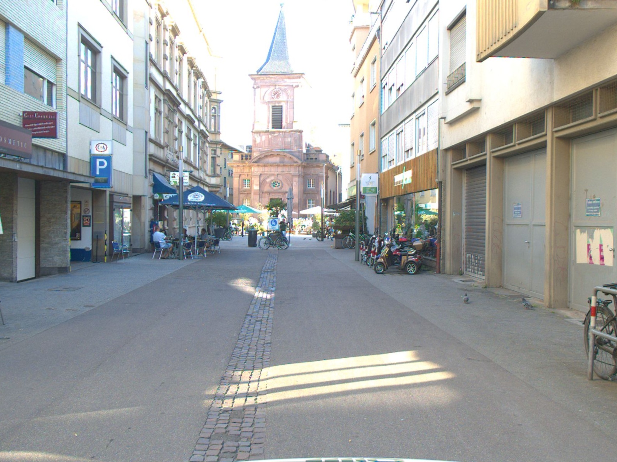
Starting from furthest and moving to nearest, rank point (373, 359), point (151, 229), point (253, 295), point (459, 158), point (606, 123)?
point (151, 229) → point (459, 158) → point (253, 295) → point (606, 123) → point (373, 359)

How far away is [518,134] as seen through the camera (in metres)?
13.5

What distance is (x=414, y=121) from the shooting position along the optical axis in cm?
2336

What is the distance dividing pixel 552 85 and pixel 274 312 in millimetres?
6572

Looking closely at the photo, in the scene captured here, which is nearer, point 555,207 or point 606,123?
point 606,123

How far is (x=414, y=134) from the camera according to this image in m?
23.3

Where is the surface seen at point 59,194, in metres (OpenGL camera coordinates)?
(-7.24, 1.01, -18.32)

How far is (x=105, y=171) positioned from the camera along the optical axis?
21.0m

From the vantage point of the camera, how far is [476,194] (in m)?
17.9

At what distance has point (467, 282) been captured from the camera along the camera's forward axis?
54.2 feet

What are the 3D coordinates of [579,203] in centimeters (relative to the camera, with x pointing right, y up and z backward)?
(505, 50, -1148)

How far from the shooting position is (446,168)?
63.0 feet

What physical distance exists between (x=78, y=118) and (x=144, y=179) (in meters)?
8.00

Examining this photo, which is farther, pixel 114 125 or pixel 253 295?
pixel 114 125

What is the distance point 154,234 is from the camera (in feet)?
84.2

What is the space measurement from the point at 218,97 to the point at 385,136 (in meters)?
30.5

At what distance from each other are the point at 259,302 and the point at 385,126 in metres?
18.1

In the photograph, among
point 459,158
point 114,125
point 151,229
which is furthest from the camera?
point 151,229

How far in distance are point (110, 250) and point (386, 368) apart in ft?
60.9

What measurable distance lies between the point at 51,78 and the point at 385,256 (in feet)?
36.2

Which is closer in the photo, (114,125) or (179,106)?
(114,125)

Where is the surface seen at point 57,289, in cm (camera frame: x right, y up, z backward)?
(-555, -124, -1391)

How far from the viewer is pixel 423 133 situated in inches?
872
